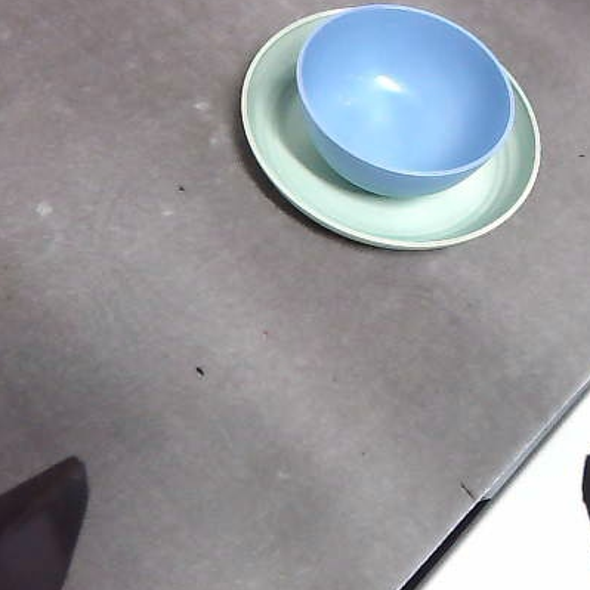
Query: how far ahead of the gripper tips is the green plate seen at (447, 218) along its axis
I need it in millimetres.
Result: 325
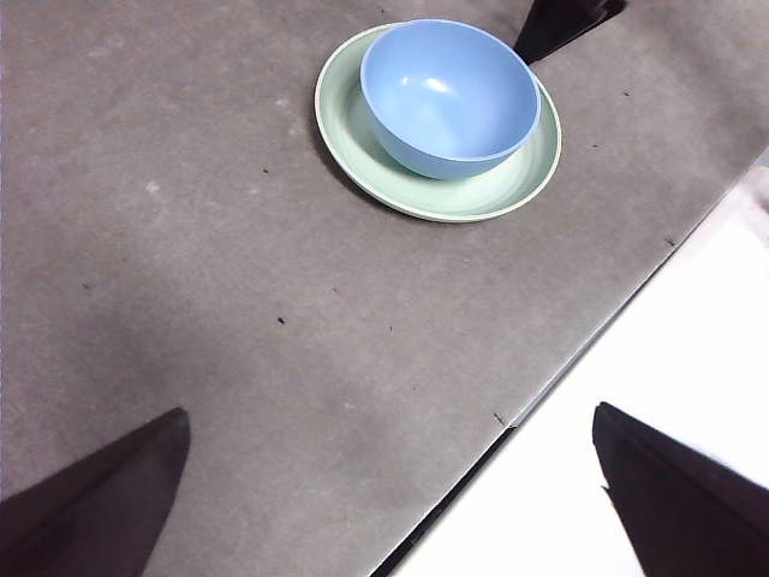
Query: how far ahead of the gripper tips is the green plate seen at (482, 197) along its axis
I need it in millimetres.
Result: 323
